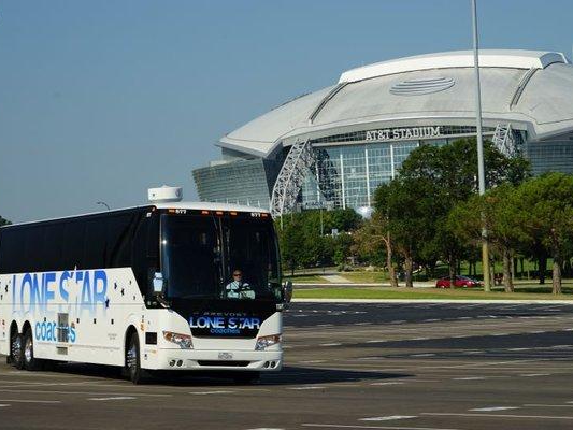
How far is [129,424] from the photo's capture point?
677 inches

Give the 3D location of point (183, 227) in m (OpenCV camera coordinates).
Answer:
(-1.81, 0.22, 24.52)

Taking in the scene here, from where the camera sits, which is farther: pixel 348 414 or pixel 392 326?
pixel 392 326

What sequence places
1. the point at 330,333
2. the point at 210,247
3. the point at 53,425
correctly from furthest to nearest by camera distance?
the point at 330,333 > the point at 210,247 > the point at 53,425

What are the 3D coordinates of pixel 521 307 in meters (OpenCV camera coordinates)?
(11.25, 4.44, 67.04)

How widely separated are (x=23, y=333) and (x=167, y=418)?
13.5 m

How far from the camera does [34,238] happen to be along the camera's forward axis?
3045 cm

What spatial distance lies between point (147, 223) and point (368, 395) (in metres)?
5.57

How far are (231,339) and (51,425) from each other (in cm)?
736

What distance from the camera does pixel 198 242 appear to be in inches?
963

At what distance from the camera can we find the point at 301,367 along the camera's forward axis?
99.3 ft

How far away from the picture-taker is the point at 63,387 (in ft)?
79.7

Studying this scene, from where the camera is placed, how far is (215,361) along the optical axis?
2397 centimetres

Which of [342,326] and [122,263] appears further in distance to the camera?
[342,326]

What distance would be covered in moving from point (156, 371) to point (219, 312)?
1.94 meters

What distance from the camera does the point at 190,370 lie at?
24.3 meters

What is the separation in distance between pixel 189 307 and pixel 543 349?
14.0 meters

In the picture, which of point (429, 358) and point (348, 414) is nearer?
point (348, 414)

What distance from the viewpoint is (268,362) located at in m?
24.4

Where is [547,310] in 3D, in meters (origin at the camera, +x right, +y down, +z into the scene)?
(11.86, 4.32, 63.70)

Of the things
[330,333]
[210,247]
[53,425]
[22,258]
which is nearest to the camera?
[53,425]

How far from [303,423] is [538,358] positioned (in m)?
15.6

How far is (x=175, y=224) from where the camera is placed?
80.4 ft
